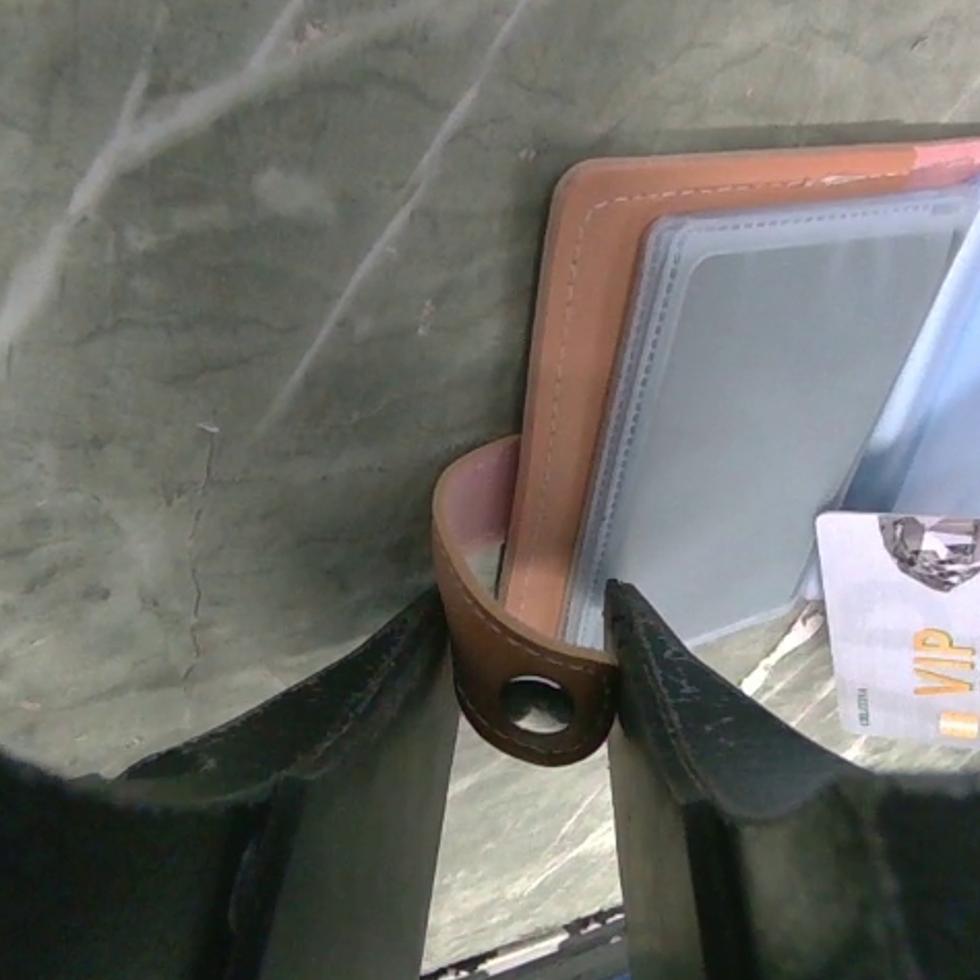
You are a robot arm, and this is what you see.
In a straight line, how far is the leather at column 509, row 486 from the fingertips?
Roughly 2.4 cm
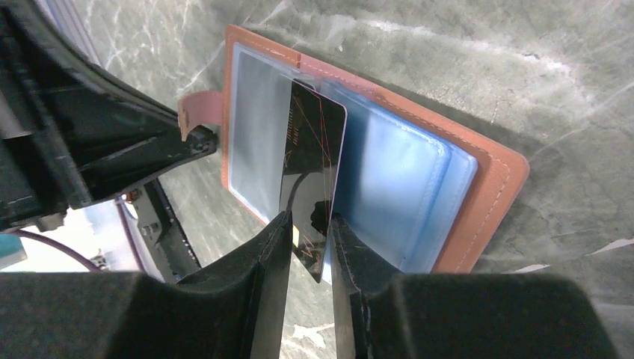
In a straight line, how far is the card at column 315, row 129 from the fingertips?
Roughly 4.2 cm
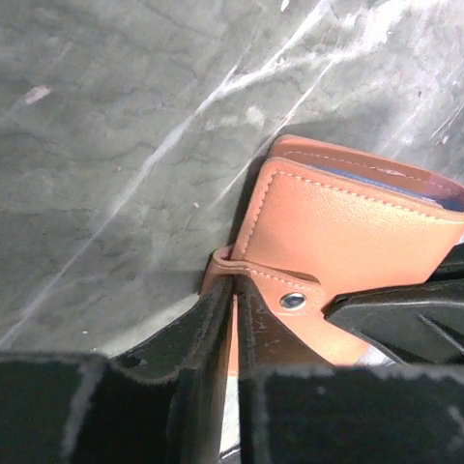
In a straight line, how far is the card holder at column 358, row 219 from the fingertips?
Roughly 4.9 cm
